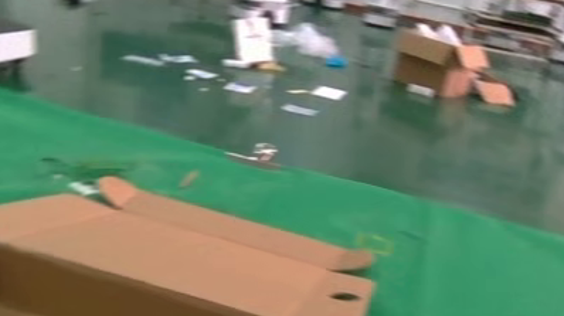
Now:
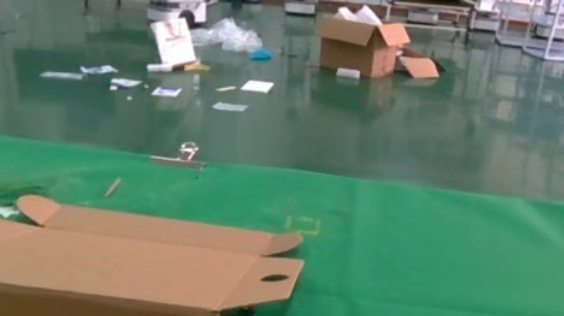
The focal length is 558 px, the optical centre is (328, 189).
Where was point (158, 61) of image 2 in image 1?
[235, 57]
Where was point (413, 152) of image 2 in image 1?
[476, 178]
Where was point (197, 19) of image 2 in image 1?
[277, 20]
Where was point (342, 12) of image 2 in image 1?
[422, 28]
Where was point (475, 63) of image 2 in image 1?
[551, 94]
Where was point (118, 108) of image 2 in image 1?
[190, 98]
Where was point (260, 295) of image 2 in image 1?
[331, 314]
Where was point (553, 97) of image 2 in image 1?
out of view
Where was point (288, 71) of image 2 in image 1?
[359, 81]
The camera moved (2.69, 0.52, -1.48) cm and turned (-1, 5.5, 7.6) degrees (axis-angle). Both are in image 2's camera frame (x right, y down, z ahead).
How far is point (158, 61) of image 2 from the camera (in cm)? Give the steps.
Same point in image 1: (235, 57)
Lens distortion: small
With the camera's turn undone = (235, 57) rotated by (1, -5.5, -7.6) degrees = (161, 61)
Disparity in x = 161 − 158 = 3 px, too small to triangulate
Estimated depth ≈ 409.6 cm
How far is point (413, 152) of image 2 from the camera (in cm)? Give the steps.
Same point in image 1: (476, 178)
Lens distortion: small
With the camera's turn undone = (476, 178) rotated by (1, -5.5, -7.6) degrees = (417, 153)
Disparity in x = 417 − 413 = 4 px, too small to triangulate
Estimated depth ≈ 302.2 cm
